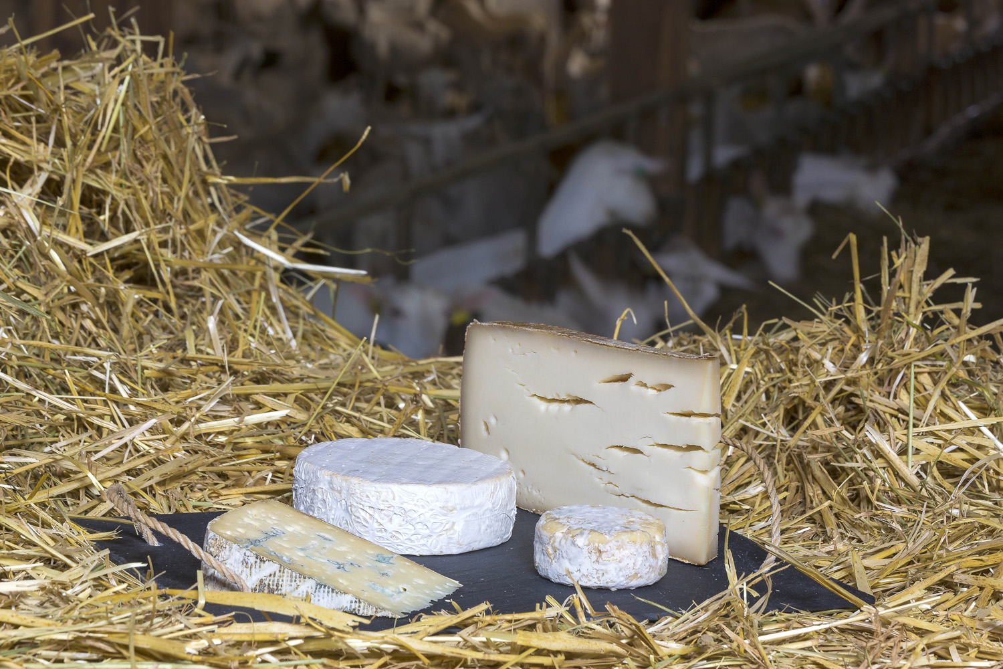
Nearer to camera: the spot at (186, 124), or the twisted rope near (166, 530)? Answer in a sentence.
Weighing the spot at (186, 124) against the twisted rope near (166, 530) for camera distance, the nearer is the twisted rope near (166, 530).

Measure how far the round soft cheese near (407, 494) and the spot at (687, 491) are from each other. Answer in a sentence.
The Euclidean distance from the round soft cheese near (407, 494) to the spot at (687, 491) measures 14.4cm.

At what distance from the camera does the black slate board near (503, 576) appear? Answer in a sentence.
In this image, the depth of the black slate board near (503, 576) is roughly 67.5cm.

From this vantage point, how far off is the round soft cheese near (407, 494)? Answer in a sentence.
The depth of the round soft cheese near (407, 494) is 68.2cm.

In this picture, how far from the camera is the spot at (218, 457)? Answer in a sentence.
The camera is separated from the spot at (218, 457) by 76.0cm.

What's the depth to the spot at (687, 491)? Answer in a sentence.
The estimated depth of the spot at (687, 491) from the camera is 69.9cm.

At what distance from the camera does the spot at (709, 447) appear? Answer in a sentence.
The picture puts the spot at (709, 447) at a depth of 68.9cm.

